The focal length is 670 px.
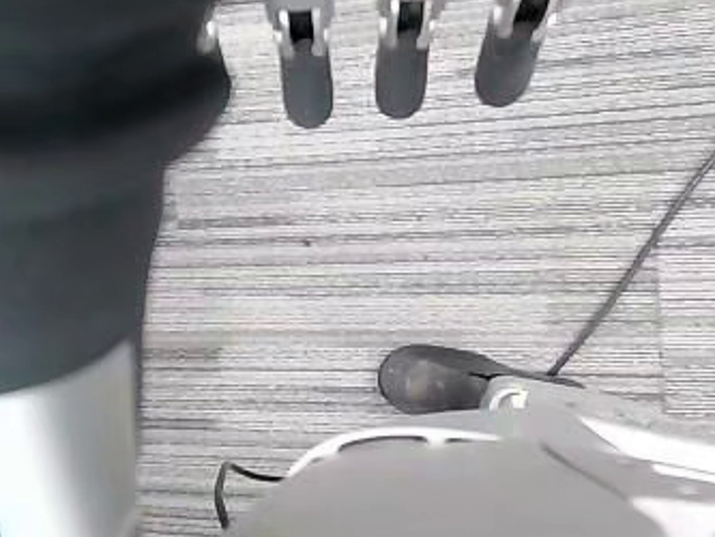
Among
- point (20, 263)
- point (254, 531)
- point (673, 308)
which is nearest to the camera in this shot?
point (20, 263)

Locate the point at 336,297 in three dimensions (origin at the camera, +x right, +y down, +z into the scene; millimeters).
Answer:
(-23, 30, 689)

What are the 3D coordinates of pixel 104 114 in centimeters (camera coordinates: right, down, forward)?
(-2.2, -1.3, 5.6)

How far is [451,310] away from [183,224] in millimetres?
302

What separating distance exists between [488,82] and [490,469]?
0.335ft

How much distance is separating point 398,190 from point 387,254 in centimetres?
6.6

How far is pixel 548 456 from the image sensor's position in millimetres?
146

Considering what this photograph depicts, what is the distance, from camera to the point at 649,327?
2.104 feet

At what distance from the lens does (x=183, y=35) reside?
0.060 metres

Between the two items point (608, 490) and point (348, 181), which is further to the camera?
point (348, 181)

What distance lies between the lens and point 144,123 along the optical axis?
0.194 ft

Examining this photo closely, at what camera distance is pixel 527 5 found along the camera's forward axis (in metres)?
0.150

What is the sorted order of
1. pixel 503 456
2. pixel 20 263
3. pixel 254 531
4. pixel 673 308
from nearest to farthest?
pixel 20 263
pixel 254 531
pixel 503 456
pixel 673 308

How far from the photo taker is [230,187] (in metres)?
0.726

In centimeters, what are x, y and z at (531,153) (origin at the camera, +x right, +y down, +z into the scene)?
(16.3, -10.9, 67.7)

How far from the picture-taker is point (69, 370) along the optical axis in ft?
0.217

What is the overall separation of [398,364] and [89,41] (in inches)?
22.86

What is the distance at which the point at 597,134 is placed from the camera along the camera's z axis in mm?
669

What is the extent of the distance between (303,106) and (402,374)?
44.9cm

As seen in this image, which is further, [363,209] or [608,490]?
[363,209]

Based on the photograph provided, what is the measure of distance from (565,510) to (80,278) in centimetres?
9.2

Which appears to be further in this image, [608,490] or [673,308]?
[673,308]

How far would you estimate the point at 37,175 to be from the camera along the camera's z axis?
5.4cm
